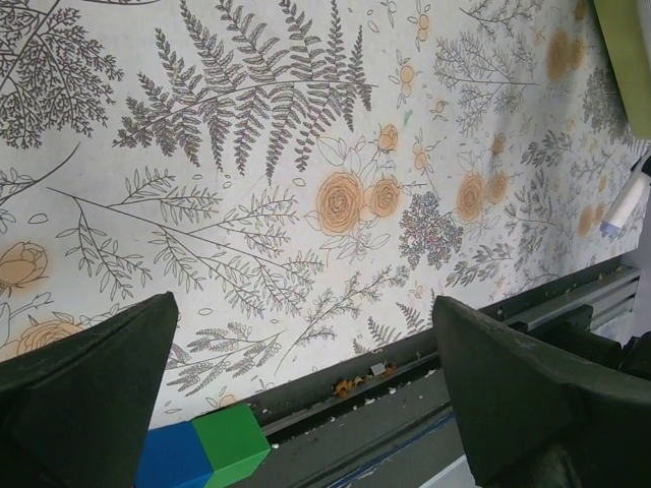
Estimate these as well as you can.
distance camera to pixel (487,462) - 4.2in
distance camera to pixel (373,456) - 14.0in
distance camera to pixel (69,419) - 3.2in
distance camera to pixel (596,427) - 2.6in
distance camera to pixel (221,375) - 9.7in
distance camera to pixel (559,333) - 20.4in
